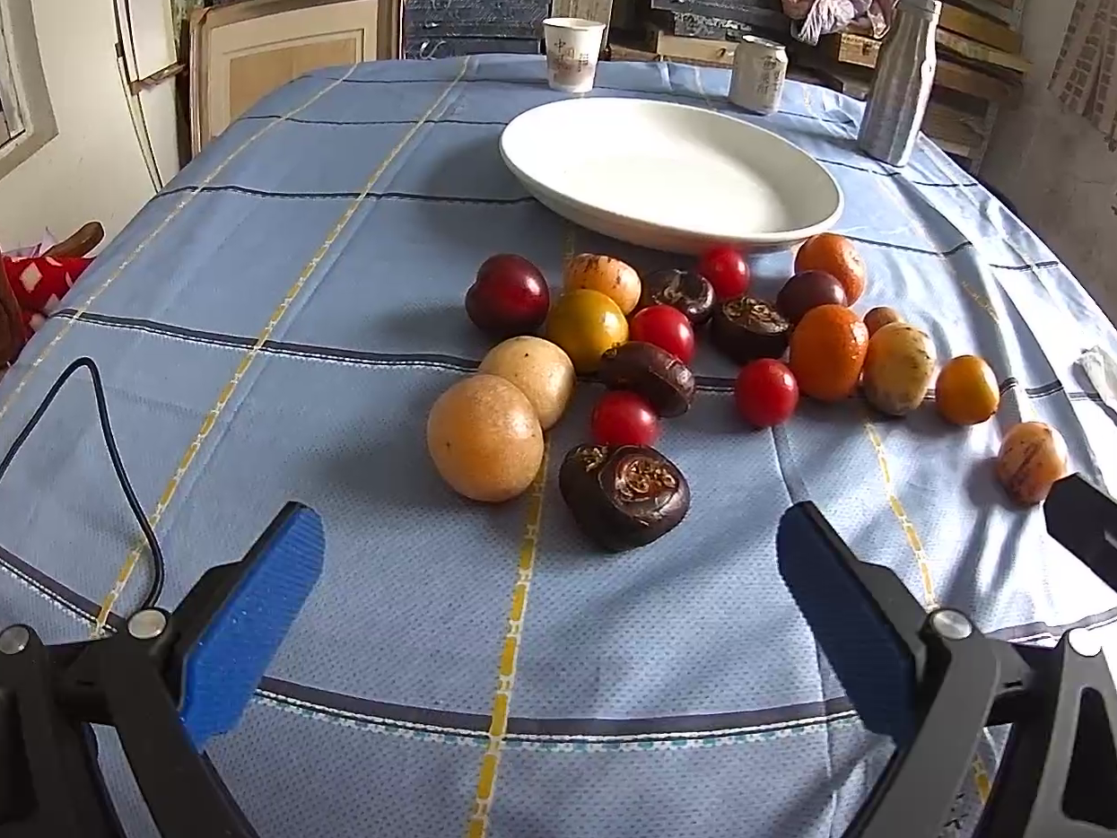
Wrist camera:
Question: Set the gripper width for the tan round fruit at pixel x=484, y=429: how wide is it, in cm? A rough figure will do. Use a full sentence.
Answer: The estimated width of the tan round fruit at pixel x=484, y=429 is 4 cm.

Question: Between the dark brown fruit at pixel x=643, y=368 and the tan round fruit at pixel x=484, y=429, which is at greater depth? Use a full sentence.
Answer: Between the dark brown fruit at pixel x=643, y=368 and the tan round fruit at pixel x=484, y=429, the object deeper in the scene is the dark brown fruit.

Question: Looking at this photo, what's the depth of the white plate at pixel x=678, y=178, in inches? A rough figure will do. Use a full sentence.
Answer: The range from the camera to the white plate at pixel x=678, y=178 is 16 in.

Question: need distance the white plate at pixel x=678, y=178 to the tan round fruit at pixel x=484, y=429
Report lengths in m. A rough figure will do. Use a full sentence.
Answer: A straight line from the white plate at pixel x=678, y=178 to the tan round fruit at pixel x=484, y=429 would be 0.31 m long.

